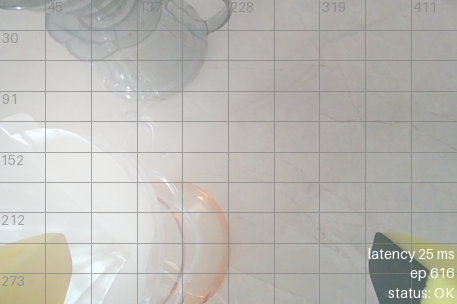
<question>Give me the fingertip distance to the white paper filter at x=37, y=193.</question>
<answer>about 0.119m</answer>
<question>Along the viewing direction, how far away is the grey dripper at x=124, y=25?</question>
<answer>about 0.249m</answer>
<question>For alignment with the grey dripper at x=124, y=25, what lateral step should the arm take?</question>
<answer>left 0.066m</answer>
